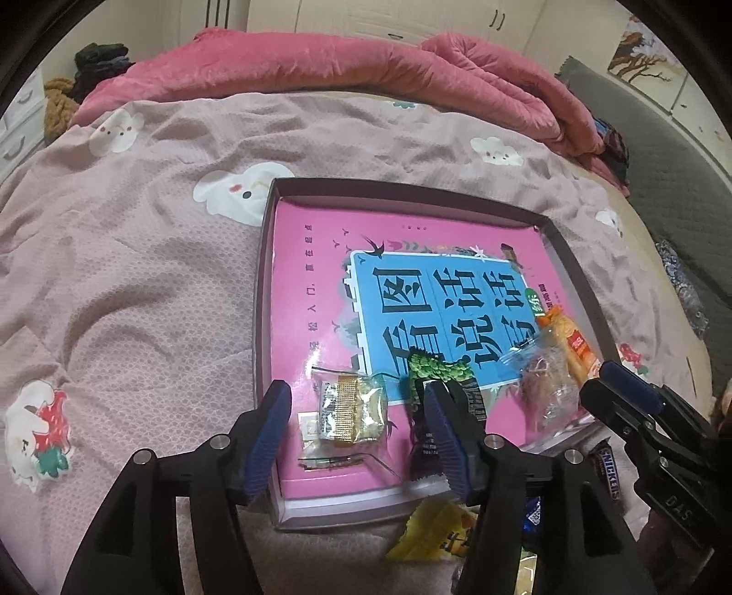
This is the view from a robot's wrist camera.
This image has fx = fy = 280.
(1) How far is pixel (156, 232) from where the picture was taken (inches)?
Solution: I'd estimate 6.7 in.
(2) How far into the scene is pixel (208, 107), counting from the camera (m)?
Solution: That's 0.251 m.
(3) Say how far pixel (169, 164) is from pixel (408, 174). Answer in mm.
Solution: Roughly 253 mm.
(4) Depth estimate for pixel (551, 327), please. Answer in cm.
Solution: 19.1 cm, roughly.
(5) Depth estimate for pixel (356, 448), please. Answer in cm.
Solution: Close to 12.6 cm.
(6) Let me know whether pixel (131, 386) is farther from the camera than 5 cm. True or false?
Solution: True.
